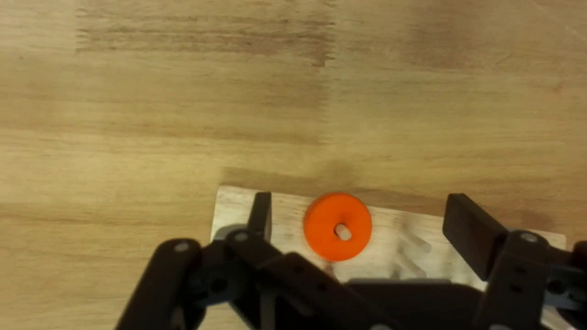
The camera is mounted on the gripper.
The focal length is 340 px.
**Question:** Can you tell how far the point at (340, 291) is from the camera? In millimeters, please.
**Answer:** 82

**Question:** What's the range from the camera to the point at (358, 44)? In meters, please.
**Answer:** 0.19

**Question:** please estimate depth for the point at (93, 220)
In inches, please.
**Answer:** 7

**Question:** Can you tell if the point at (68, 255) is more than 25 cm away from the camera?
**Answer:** No

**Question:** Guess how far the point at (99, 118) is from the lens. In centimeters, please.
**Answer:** 18

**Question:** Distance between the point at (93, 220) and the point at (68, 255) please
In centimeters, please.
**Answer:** 2

